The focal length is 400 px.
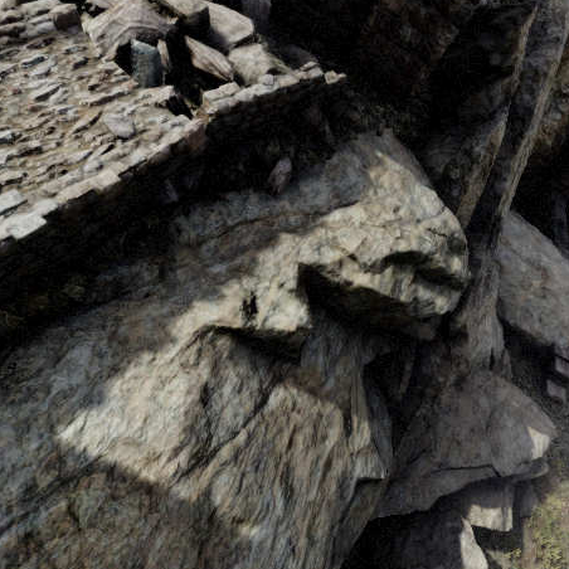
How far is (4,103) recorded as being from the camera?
385 centimetres

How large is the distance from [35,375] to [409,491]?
24.8 ft

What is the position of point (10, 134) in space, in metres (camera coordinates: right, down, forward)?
(-2.31, -1.26, 3.75)

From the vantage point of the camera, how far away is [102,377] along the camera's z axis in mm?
3744

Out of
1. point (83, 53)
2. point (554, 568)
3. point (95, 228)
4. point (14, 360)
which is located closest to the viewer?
point (14, 360)

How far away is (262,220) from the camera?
17.0 ft

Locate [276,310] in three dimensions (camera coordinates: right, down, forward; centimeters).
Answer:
(-7, 31, 463)

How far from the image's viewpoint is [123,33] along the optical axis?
482 cm

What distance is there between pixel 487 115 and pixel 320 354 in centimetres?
586

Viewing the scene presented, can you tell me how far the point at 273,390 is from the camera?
4645 millimetres

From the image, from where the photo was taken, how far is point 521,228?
634 inches

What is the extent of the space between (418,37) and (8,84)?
5.48 metres

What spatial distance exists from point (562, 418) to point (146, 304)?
1550 cm

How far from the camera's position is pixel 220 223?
4.93 m

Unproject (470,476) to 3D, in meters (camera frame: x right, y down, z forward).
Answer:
(4.57, 4.73, 9.26)

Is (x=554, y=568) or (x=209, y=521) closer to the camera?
(x=209, y=521)

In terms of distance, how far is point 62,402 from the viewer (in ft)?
11.7

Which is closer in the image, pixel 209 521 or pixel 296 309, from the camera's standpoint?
pixel 209 521

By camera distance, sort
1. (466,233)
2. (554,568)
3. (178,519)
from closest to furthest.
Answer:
(178,519) < (466,233) < (554,568)

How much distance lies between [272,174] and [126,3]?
2.33m

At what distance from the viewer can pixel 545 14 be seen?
11556 millimetres

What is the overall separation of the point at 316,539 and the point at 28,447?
9.96 ft

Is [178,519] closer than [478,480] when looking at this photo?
Yes
